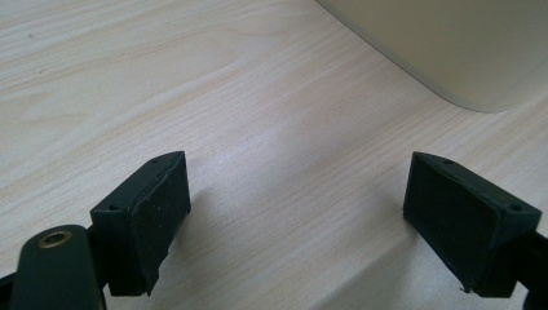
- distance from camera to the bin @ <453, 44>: 12cm.
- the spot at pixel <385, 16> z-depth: 14cm.
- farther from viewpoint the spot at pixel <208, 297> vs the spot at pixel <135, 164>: The spot at pixel <135, 164>.
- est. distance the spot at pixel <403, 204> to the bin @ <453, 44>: 7cm.
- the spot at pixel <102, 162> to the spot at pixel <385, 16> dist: 15cm.
